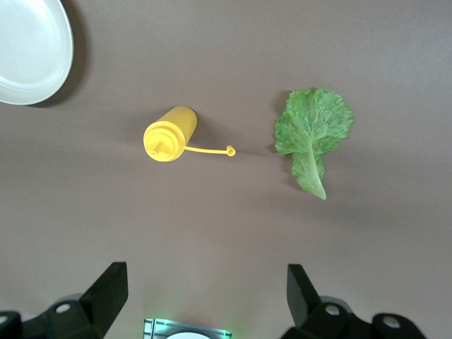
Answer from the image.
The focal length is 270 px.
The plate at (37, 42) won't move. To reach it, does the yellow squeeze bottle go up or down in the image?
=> Up
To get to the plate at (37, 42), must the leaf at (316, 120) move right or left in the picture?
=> Left
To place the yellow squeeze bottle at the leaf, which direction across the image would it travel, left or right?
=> Right
